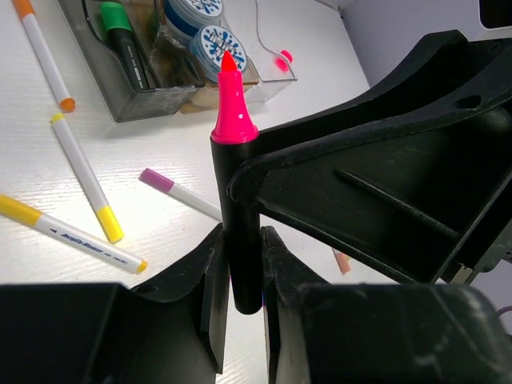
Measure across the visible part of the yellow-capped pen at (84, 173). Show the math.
Actual span: about 12.3 cm
Edges: (55, 115), (118, 240)
Apparent span = sqrt((118 - 55)^2 + (240 - 115)^2) = 140 px
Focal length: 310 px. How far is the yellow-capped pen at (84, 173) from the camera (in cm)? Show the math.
Distance = focal length * actual span / apparent span = 310 * 12.3 / 140 = 27.2 cm
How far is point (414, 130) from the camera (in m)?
0.10
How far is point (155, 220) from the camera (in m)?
0.30
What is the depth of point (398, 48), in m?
0.75
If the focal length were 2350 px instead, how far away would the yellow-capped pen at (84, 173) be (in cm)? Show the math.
Distance = focal length * actual span / apparent span = 2350 * 12.3 / 140 = 206.5 cm
